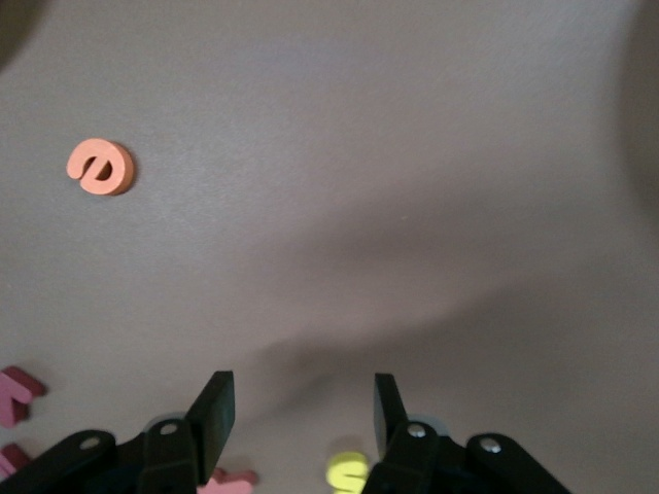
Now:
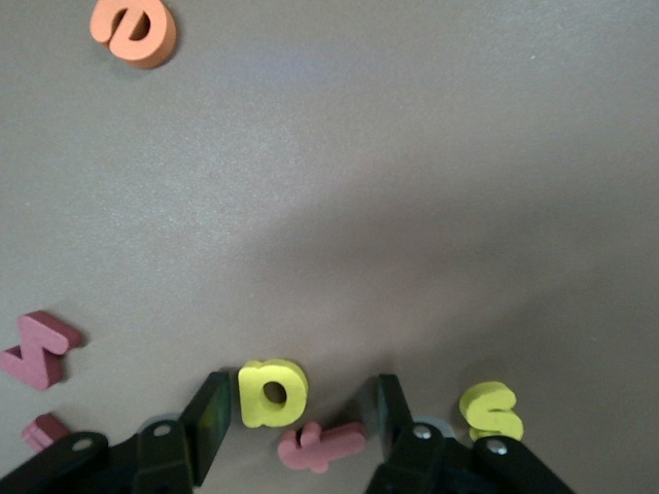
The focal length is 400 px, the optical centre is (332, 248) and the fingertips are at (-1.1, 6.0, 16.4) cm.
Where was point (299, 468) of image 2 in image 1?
out of view
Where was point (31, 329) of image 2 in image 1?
[4, 382]
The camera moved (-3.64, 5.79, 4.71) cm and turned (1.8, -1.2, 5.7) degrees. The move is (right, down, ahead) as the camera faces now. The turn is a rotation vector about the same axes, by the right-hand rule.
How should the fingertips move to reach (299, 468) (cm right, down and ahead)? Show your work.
In image 1: out of view, so can't triangulate
Depth by eye ≈ 15.1 cm
Right of the camera = (x − centre x) × depth ÷ focal length = (299 − 332) × 15.1 ÷ 400 = -1.2 cm
Down from the camera = (y − centre y) × depth ÷ focal length = (468 − 248) × 15.1 ÷ 400 = 8.3 cm
From the fingertips = (right, down, depth) − fingertips = (-1.2, 8.3, 15.1) − (-1.1, 6.0, 16.4) = (-0.1, 2.3, -1.3) cm
Between the fingers? no
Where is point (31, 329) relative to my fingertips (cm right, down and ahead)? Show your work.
In image 1: (4, 382)
Lens distortion: small
Corrected for the turn = (4, 382) rotated by (-1.8, 1.2, -5.7) degrees = (29, 425)
Parallax in y = 425 − 329 = 96 px
Pixels from centre = 425 − 248 = 177 px
Depth = (focal length × move down − pixels from centre × move ahead) ÷ parallax = (400 × 5.79 − 177 × 4.71) ÷ 96 = (2316 − 833.67) ÷ 96 = 1482.33 ÷ 96 = 15.4 cm
Right of the camera = (x − centre x) × depth ÷ focal length = (31 − 332) × 15.4 ÷ 400 = -11.6 cm
Down from the camera = (y − centre y) × depth ÷ focal length = (329 − 248) × 15.4 ÷ 400 = 3.1 cm
From the fingertips = (right, down, depth) − fingertips = (-11.6, 3.1, 15.4) − (-1.1, 6.0, 16.4) = (-10.5, -2.9, -1.0) cm
Between the fingers? no
